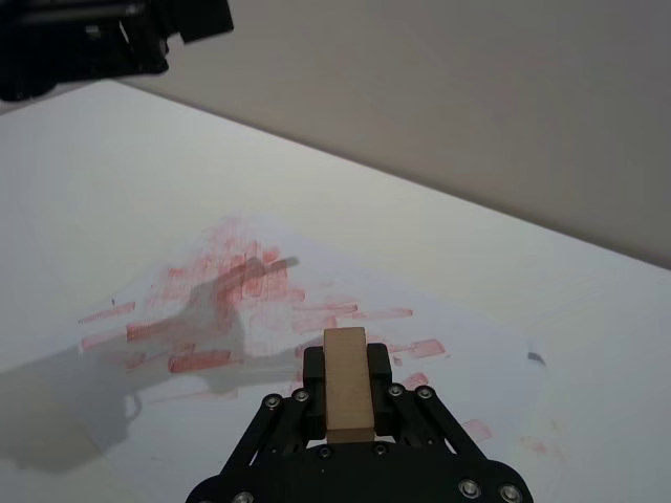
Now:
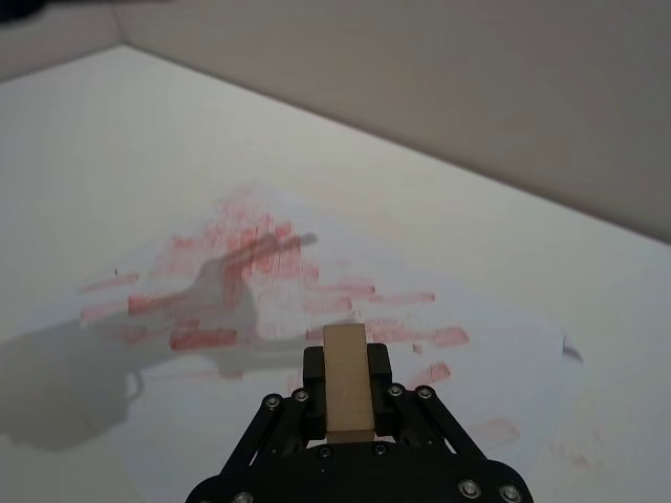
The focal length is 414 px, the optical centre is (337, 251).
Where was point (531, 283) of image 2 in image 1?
[500, 295]
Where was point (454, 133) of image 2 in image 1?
[426, 159]
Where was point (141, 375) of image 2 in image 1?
[138, 396]
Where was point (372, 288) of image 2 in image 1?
[355, 306]
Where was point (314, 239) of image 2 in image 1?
[296, 261]
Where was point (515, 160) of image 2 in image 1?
[483, 182]
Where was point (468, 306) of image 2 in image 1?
[443, 319]
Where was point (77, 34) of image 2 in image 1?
hidden
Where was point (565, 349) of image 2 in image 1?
[530, 354]
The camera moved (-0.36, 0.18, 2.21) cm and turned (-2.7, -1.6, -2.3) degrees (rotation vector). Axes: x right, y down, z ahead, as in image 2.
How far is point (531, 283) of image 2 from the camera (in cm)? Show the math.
Match in image 1: (500, 295)
Lens distortion: small
Without the rotation = (500, 295) rotated by (2.7, 1.6, 2.3) degrees = (511, 283)
Shift in x = 511 − 531 = -20 px
Pixels from centre = 511 − 337 = 174 px
Depth = (focal length × move right − pixels from centre × move ahead) / shift = (414 × (-0.36) − 174 × 2.21) / (-20) = (-149.04 − 384.54) / (-20) = -533.58 / (-20) = 26.7 cm
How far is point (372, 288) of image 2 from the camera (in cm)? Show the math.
Match in image 1: (355, 306)
Lens distortion: small
Without the rotation = (355, 306) rotated by (2.7, 1.6, 2.3) degrees = (365, 287)
Shift in x = 365 − 372 = -7 px, too small to triangulate
Estimated depth ≈ 27.1 cm
